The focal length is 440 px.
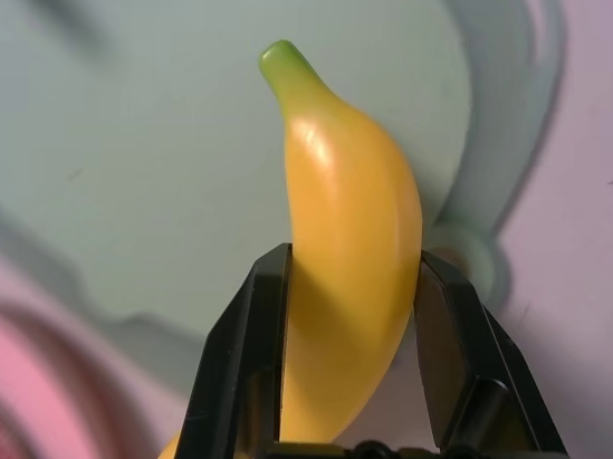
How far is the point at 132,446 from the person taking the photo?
213 mm

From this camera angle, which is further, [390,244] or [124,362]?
[124,362]

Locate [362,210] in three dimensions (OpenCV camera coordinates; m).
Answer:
(0.014, -0.005, 0.111)

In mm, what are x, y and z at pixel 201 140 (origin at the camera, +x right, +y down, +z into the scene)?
(-44, -37, 187)

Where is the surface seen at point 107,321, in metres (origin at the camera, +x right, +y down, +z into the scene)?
(-0.095, 0.044, 0.211)

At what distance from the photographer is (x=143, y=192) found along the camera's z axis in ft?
0.648

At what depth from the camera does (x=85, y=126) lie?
8.05 inches

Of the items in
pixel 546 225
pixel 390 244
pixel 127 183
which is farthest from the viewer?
pixel 127 183

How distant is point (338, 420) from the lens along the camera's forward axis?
129 mm

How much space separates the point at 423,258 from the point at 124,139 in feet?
0.476

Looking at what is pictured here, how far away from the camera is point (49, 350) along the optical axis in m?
0.220

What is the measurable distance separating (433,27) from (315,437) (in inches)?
5.57

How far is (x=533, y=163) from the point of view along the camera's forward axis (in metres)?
0.150

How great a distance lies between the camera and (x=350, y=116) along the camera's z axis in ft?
0.369

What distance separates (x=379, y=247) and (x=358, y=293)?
0.042ft

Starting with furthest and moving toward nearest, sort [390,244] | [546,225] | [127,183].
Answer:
[127,183] > [546,225] > [390,244]

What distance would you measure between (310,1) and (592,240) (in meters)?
0.132

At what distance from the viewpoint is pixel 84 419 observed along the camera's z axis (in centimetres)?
21.2

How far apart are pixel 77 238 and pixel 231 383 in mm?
166

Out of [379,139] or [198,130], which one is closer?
[379,139]

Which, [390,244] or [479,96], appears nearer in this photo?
[390,244]

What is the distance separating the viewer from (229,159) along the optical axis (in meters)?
0.184

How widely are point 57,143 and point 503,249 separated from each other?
201mm
